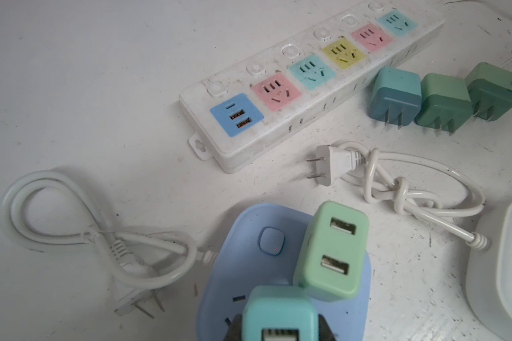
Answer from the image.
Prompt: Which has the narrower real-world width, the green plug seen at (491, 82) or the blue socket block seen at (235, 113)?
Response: blue socket block

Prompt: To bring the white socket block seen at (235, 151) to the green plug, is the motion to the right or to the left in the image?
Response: right

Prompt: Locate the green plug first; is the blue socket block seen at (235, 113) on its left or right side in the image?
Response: left

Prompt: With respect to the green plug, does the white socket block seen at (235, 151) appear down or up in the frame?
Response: down

